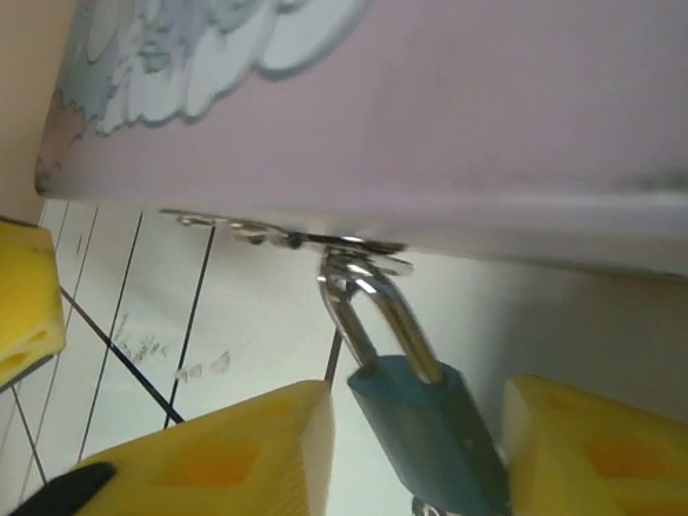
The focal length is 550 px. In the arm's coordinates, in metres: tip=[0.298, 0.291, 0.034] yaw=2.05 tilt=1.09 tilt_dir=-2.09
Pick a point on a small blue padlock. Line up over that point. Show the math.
Small blue padlock: at (428, 427)
Going straight down, the gripper lands at: (418, 405)
Error right in the picture ≈ 0.009 m
Error up in the picture ≈ -0.004 m
Picture right, in the arm's axes = (cos(yaw), sin(yaw)) = (cos(2.05), sin(2.05)) = (-0.461, 0.887)
Picture up, in the arm's axes = (-sin(yaw), cos(yaw)) = (-0.887, -0.461)
Move = error right · picture right + error up · picture up = 0.009 · (-0.461, 0.887) + (-0.004) · (-0.887, -0.461) = (-0.001, 0.010) m
Goal = tip + move = (0.298, 0.291) + (-0.001, 0.010) = (0.297, 0.301) m
Distance to move = √((-0.001)² + 0.010²) = 0.010 m
Lined up already (within 0.02 m)? 0.010 < 0.02, so yes
